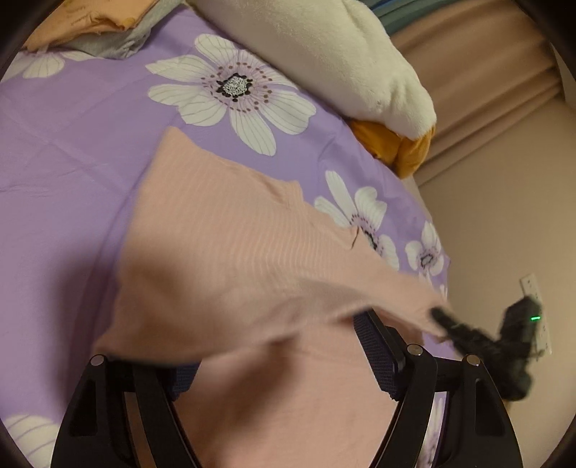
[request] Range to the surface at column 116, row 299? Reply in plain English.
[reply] 87 mm or so.
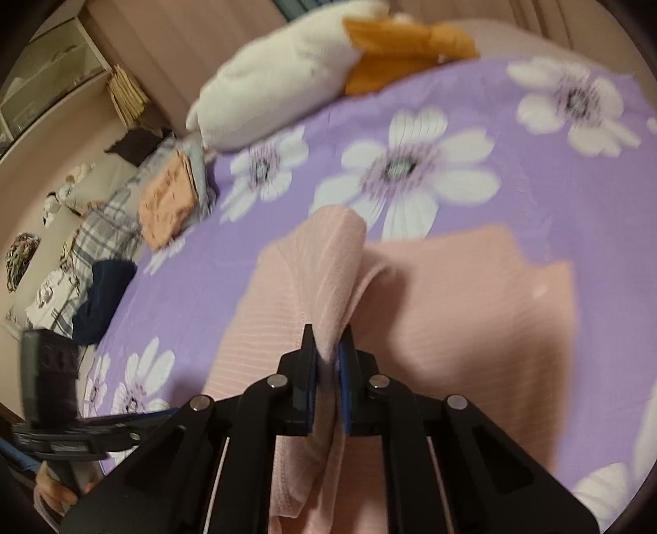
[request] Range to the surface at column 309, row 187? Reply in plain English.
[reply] 356 mm or so.
